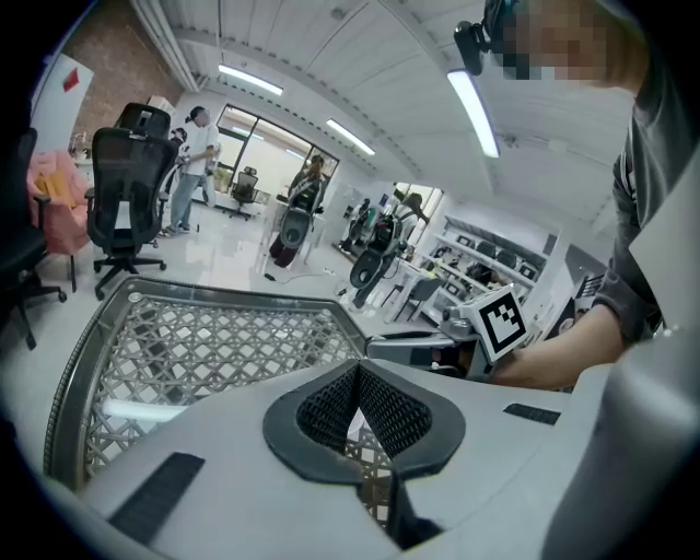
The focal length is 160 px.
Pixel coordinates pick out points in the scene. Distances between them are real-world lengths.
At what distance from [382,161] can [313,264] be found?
3.271m

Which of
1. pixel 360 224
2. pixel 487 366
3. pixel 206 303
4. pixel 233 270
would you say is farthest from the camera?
pixel 360 224

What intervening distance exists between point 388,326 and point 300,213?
1.742m

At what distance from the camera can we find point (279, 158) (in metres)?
3.632

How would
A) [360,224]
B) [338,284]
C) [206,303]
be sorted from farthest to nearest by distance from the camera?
[360,224] → [338,284] → [206,303]

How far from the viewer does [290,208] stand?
1723 millimetres

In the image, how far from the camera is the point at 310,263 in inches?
106.97

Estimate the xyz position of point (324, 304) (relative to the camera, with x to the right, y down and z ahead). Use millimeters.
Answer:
(-95, 85, 527)

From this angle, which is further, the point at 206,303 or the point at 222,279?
the point at 222,279

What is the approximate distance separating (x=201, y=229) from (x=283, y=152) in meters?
3.122

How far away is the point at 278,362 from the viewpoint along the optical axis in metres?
0.287

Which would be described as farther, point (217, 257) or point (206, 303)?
point (217, 257)

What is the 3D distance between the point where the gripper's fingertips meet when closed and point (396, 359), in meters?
0.086

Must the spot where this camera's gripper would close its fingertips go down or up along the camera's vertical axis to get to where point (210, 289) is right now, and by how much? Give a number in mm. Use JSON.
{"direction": "up", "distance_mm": 28}

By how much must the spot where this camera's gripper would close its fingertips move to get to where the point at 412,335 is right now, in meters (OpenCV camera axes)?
(0.076, 0.027, 0.110)

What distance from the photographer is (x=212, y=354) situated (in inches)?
8.83

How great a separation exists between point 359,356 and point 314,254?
10.071 ft

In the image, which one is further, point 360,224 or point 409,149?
point 360,224

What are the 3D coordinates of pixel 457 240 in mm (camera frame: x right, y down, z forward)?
(1777, -657, 2524)

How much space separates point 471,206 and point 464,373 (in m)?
6.560

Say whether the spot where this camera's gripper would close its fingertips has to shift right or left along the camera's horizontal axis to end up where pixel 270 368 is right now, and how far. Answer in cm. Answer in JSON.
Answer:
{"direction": "left", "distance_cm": 16.3}

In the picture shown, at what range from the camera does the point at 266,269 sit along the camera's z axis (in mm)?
1877

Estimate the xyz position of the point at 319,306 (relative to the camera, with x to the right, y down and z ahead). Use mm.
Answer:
(-105, 89, 508)

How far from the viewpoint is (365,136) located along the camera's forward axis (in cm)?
277.6

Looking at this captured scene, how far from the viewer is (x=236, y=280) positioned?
1429mm

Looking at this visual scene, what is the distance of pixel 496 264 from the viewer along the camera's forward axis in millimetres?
1949

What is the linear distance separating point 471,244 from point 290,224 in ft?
9.049
